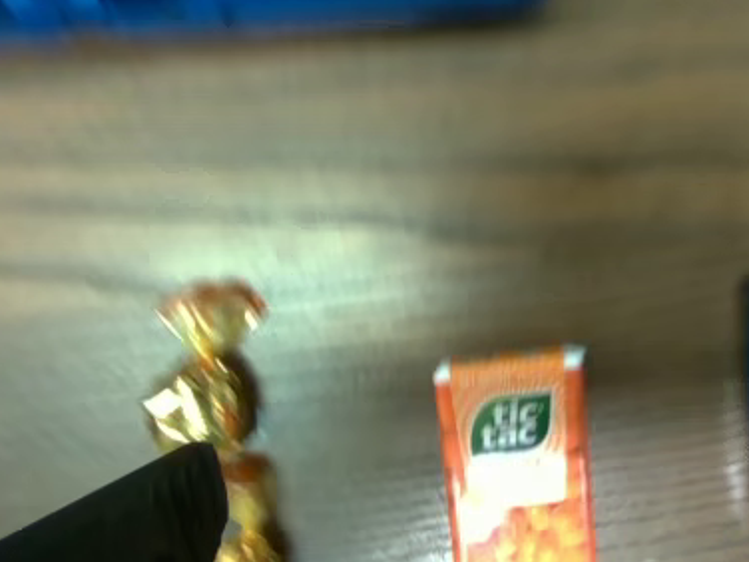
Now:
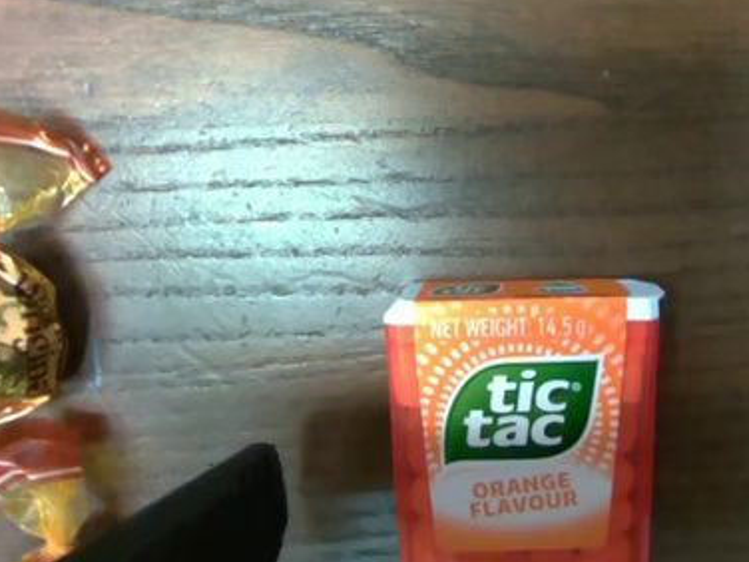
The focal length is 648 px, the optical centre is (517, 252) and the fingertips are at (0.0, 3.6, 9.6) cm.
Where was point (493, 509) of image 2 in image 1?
[500, 484]
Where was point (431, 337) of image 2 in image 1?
[459, 387]
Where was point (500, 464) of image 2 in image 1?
[502, 456]
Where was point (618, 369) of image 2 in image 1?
[563, 396]
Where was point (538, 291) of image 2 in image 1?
[515, 356]
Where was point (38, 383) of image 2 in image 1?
[237, 435]
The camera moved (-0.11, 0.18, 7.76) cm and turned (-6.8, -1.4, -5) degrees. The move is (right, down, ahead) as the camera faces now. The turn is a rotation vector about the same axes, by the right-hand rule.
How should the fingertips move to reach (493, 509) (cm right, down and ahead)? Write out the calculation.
Match in image 1: (500, 484)
Lens distortion: small
Without the rotation = (500, 484) rotated by (6.8, 1.4, 5) degrees = (500, 399)
Disparity in y = 399 - 509 = -110 px
Pixels from centre = 399 - 252 = 147 px
Depth = (focal length * move down - pixels from centre * move ahead) / disparity = (648 * 0.18 - 147 * 7.76) / (-110) = (116.64 - 1140.72) / (-110) = -1024.08 / (-110) = 9.3 cm
Right of the camera = (x - centre x) * depth / focal length = (493 - 517) * 9.3 / 648 = -0.3 cm
Down from the camera = (y - centre y) * depth / focal length = (509 - 252) * 9.3 / 648 = 3.7 cm
From the fingertips = (right, down, depth) - fingertips = (-0.3, 3.7, 9.3) - (0.0, 3.6, 9.6) = (-0.3, 0.1, -0.3) cm
Between the fingers? yes
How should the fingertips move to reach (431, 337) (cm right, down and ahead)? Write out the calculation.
Match in image 1: (459, 387)
Lens distortion: small
Without the rotation = (459, 387) rotated by (6.8, 1.4, 5) degrees = (468, 303)
Disparity in x = 468 - 431 = 37 px
Pixels from centre = 468 - 517 = -49 px
Depth = (focal length * move right - pixels from centre * move ahead) / disparity = (648 * (-0.11) - (-49) * 7.76) / 37 = (-71.28 - (-380.24)) / 37 = 308.96 / 37 = 8.4 cm
Right of the camera = (x - centre x) * depth / focal length = (431 - 517) * 8.4 / 648 = -1.1 cm
Down from the camera = (y - centre y) * depth / focal length = (337 - 252) * 8.4 / 648 = 1.1 cm
From the fingertips = (right, down, depth) - fingertips = (-1.1, 1.1, 8.4) - (0.0, 3.6, 9.6) = (-1.1, -2.5, -1.2) cm
Between the fingers? no
